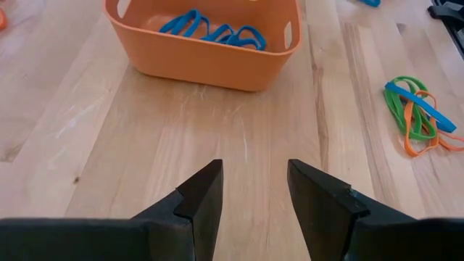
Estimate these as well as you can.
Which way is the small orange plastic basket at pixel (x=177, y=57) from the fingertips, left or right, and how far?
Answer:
Close to 5 cm left.
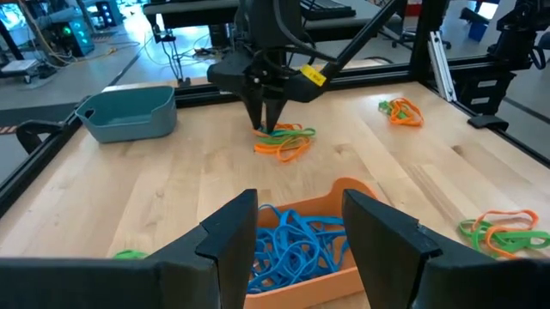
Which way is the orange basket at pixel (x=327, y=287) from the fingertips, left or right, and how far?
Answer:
Close to 3 cm right.
